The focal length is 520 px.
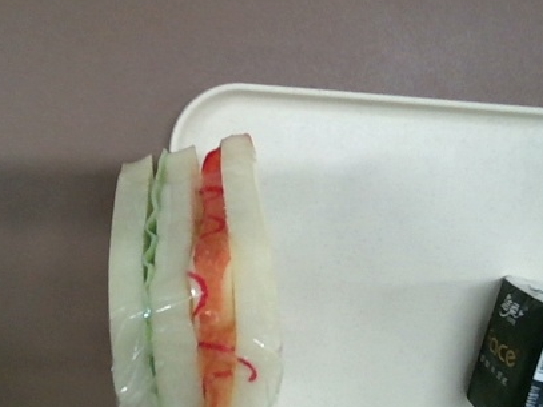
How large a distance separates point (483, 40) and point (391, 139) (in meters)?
0.068

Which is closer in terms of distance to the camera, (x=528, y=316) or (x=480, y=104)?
(x=528, y=316)

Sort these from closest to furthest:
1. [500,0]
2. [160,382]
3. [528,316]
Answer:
[160,382] → [528,316] → [500,0]

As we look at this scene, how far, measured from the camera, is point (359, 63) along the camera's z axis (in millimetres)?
268

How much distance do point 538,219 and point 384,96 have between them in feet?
0.356

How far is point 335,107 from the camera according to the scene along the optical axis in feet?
0.879

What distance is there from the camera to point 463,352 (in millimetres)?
288

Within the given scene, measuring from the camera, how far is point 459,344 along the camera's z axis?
287 millimetres

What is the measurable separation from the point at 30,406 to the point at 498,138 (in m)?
0.297

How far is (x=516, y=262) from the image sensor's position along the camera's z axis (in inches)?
11.12

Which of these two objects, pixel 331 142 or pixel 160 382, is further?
pixel 331 142

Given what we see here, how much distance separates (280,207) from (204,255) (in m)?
0.127

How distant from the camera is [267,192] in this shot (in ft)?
0.892

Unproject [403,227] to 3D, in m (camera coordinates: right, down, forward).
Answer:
(0.071, 0.013, 0.278)

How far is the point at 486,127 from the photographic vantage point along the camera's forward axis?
0.273 m

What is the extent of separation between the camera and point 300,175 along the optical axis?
27.1 cm

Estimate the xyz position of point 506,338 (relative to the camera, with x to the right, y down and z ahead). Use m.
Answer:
(0.119, 0.068, 0.258)

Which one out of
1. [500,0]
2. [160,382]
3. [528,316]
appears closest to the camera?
[160,382]

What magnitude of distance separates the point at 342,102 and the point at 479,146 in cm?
7.7

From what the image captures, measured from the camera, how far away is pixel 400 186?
27.5cm

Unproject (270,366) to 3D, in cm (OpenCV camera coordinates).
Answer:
(0.0, 4.4, 13.8)

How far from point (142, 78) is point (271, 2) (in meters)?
0.076

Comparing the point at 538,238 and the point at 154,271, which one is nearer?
the point at 154,271
